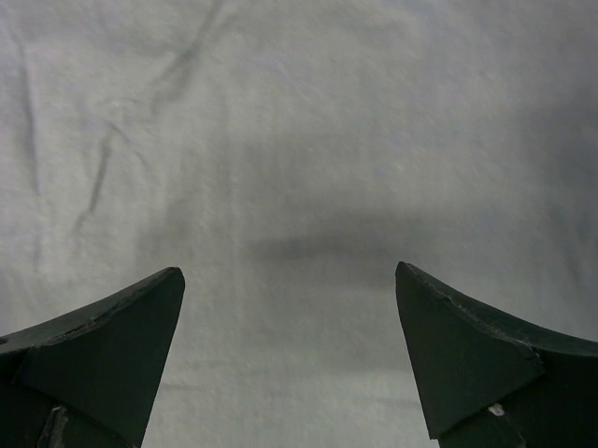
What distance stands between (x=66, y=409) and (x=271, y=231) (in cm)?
13.1

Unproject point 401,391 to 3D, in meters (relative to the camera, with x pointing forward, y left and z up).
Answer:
(0.203, -0.056, -0.091)

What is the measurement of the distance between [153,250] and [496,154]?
0.611 ft

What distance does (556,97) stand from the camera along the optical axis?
17.0 cm

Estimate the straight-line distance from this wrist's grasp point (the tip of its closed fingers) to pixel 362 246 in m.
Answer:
0.058

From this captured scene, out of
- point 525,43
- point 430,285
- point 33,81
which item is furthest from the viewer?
point 33,81

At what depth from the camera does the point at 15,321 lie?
214mm

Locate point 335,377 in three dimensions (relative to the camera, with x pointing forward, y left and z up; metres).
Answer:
(0.207, -0.020, -0.085)

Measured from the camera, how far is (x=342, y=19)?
0.177 m

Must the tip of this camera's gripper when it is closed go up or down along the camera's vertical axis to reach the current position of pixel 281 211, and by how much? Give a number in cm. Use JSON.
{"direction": "up", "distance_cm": 2.7}

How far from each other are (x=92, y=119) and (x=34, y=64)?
4.0 cm

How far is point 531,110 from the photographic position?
0.566 feet

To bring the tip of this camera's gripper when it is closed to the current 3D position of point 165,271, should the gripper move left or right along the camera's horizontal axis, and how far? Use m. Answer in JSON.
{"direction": "left", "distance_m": 0.045}

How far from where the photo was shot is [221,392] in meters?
0.216

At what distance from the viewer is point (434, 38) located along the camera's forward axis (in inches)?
6.83

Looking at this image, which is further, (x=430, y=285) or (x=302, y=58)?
(x=302, y=58)

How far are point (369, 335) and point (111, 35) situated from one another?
208 millimetres

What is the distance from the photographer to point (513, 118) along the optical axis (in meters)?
0.174

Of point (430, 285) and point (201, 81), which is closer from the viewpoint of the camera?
point (430, 285)

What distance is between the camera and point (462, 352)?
3.47 inches

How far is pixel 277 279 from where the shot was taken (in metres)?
0.201

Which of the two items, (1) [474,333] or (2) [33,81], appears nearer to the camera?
(1) [474,333]

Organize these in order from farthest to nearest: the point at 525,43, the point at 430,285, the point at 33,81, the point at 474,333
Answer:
the point at 33,81, the point at 525,43, the point at 430,285, the point at 474,333

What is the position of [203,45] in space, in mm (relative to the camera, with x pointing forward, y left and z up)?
(186, 50, 92)

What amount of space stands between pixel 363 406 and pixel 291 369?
0.045 meters

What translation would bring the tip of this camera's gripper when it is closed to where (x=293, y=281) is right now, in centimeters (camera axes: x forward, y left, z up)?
(5.1, -0.1, -1.0)

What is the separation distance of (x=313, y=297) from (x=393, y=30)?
14.0 centimetres
